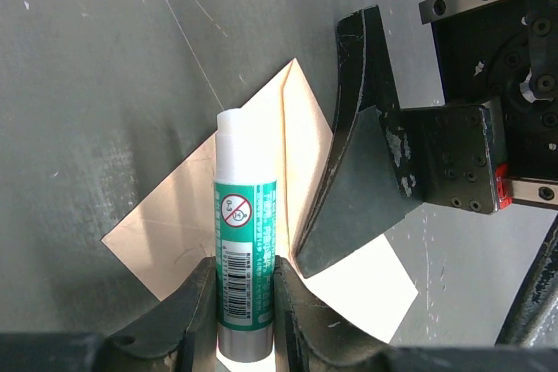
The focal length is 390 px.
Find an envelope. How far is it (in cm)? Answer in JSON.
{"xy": [161, 241], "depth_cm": 14.1}
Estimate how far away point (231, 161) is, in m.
0.11
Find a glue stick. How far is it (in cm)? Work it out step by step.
Pixel: (245, 164)
Edges: (245, 112), (245, 362)
Span in the image = 362 - 112 = 250 px
Real span ~ 7.9 cm
Distance = focal length * real span / span in the image = 390 * 7.9 / 250 = 12.3 cm
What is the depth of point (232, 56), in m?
0.16
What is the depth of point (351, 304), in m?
0.21
